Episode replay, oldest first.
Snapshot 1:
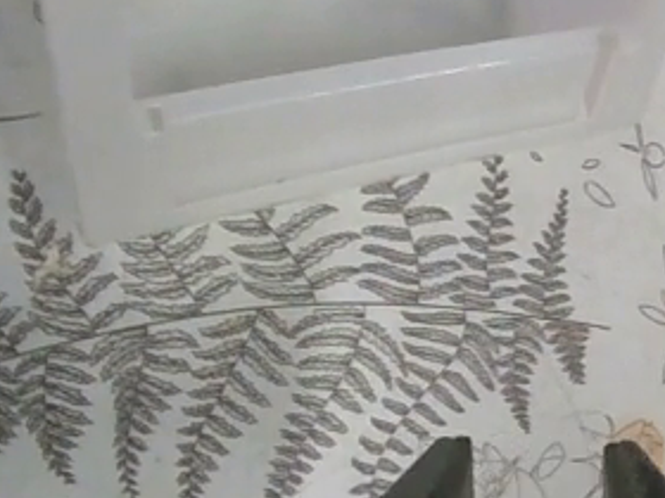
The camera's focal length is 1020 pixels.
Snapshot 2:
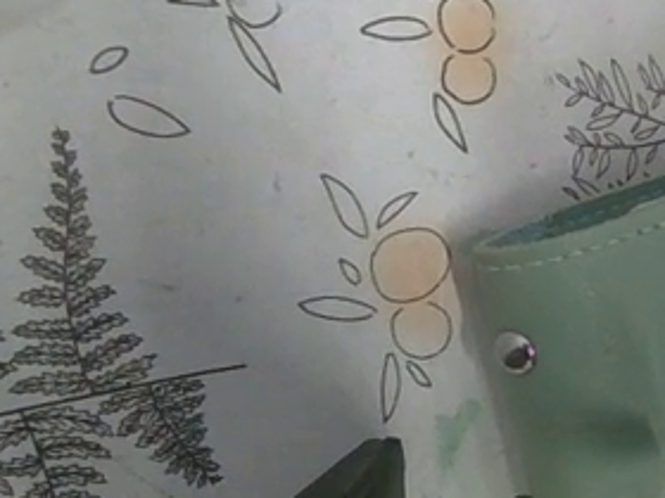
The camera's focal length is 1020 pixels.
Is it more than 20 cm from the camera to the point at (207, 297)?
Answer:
no
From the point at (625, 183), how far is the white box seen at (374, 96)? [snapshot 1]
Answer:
Close to 9.8 cm.
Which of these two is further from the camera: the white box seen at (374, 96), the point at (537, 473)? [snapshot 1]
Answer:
The point at (537, 473) sits farther back.
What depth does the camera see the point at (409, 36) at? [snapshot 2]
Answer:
That's 15.0 cm.
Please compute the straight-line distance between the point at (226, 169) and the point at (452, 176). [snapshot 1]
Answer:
It's about 7.2 cm.
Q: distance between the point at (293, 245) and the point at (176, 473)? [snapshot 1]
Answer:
About 5.4 cm.
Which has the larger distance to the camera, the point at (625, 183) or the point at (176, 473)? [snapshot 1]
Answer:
Probably the point at (625, 183).
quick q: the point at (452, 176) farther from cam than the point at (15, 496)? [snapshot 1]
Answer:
yes
